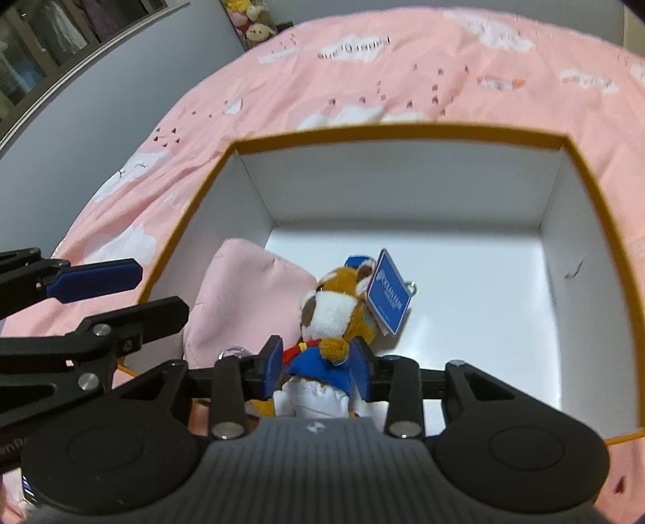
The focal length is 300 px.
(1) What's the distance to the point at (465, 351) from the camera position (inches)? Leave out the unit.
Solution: 8.1
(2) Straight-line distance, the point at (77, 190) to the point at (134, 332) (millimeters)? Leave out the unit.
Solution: 1380
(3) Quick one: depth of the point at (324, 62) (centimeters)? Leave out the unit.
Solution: 52.5
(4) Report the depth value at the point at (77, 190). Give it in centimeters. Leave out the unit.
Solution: 98.3
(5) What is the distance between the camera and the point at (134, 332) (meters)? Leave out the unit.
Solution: 0.098
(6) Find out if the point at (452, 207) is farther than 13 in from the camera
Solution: no
